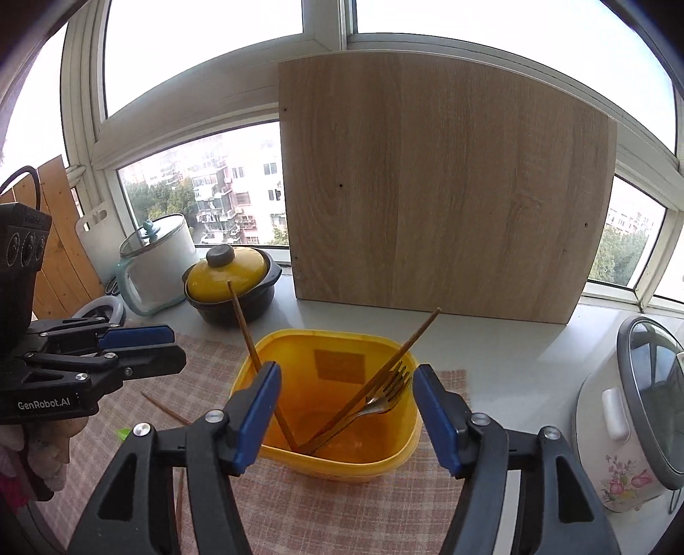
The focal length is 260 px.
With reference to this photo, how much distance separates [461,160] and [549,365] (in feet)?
1.16

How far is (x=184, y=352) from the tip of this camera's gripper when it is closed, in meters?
0.10

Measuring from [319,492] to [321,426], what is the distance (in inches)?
3.31

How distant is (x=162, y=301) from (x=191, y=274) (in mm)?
136

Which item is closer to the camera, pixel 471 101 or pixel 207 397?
pixel 471 101

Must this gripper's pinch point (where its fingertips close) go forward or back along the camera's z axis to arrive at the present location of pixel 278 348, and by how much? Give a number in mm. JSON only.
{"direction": "forward", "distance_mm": 106}

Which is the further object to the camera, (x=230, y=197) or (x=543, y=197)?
(x=230, y=197)

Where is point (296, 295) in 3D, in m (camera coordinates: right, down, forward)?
(-0.087, -0.002, 0.481)

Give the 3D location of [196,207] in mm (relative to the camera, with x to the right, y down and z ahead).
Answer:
(-372, -227, 562)

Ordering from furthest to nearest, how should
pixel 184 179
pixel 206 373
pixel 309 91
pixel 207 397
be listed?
1. pixel 184 179
2. pixel 206 373
3. pixel 207 397
4. pixel 309 91

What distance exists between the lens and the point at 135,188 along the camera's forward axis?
1.757 ft

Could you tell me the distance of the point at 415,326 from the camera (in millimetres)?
422

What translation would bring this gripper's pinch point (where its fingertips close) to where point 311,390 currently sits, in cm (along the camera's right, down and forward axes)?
(-3.8, 7.0, 15.3)

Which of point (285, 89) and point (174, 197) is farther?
point (174, 197)

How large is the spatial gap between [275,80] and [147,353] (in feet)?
1.33

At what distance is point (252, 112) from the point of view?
342mm

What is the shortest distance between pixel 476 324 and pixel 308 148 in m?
0.39

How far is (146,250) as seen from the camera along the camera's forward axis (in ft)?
1.27

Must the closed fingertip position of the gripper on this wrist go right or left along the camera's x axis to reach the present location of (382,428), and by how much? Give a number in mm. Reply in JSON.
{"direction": "right", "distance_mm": 44}

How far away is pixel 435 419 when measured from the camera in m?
0.09

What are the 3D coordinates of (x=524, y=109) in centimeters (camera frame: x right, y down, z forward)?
(25.0, -26.0, 22.7)

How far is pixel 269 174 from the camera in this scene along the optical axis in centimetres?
48.8

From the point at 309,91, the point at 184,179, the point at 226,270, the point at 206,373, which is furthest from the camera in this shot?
the point at 184,179

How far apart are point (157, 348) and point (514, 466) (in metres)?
0.18

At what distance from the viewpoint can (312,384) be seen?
0.905 feet

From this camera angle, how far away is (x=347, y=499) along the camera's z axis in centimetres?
22.5

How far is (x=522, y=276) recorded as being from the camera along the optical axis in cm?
36.7
